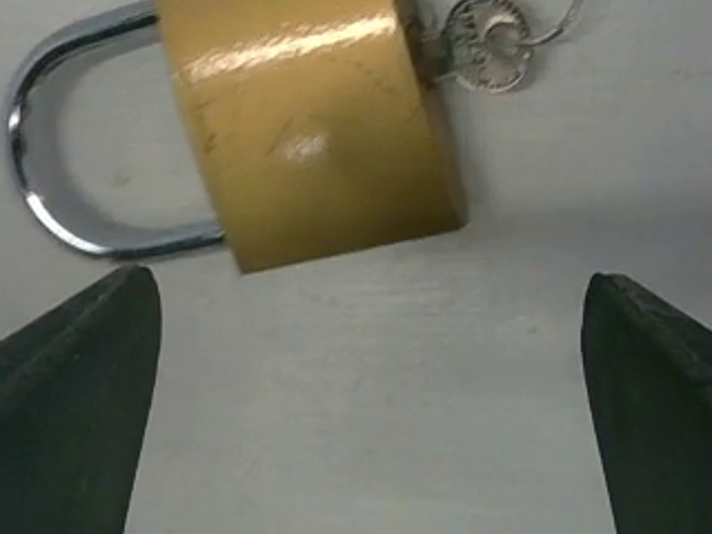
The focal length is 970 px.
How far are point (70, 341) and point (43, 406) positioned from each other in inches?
0.48

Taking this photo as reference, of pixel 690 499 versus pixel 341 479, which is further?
pixel 341 479

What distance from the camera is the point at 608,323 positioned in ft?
0.429

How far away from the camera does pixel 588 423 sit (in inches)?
8.25

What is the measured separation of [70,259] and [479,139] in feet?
0.338

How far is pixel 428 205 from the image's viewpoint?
0.617 feet

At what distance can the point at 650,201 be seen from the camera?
19.2cm

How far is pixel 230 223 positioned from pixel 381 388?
0.174 ft

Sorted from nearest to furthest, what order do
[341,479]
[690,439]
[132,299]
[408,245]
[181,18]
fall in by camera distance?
1. [690,439]
2. [132,299]
3. [181,18]
4. [408,245]
5. [341,479]

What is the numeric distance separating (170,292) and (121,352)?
0.100 m

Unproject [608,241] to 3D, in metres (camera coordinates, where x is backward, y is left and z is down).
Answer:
(-0.196, -0.052, -0.005)

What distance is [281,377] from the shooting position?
0.227 metres

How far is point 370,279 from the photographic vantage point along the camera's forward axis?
0.700 ft

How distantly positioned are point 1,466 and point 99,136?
0.465ft

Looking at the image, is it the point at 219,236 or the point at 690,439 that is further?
the point at 219,236

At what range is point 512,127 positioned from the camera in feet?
0.639

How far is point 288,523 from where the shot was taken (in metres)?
0.238

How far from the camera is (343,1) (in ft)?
0.579

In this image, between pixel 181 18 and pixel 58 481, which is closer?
pixel 58 481

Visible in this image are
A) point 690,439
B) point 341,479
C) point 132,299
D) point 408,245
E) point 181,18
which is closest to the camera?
point 690,439

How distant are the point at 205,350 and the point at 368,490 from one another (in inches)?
1.96

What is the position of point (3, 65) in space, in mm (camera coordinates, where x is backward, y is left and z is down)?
(-223, 82, -47)

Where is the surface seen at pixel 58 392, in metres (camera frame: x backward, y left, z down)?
(-0.105, 0.032, 0.013)
